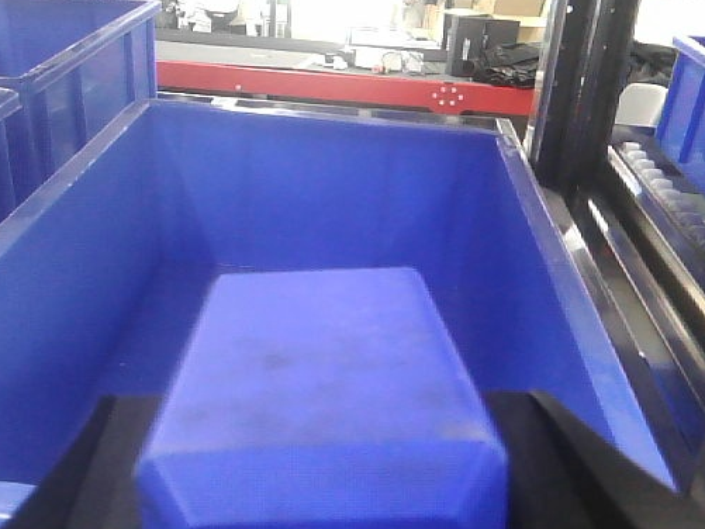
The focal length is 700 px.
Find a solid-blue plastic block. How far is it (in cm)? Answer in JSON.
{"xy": [324, 439], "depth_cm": 7.4}
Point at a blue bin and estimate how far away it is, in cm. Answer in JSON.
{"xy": [73, 52], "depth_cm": 78.0}
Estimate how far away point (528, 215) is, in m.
0.498
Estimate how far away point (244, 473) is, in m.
0.070
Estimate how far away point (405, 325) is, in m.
0.096
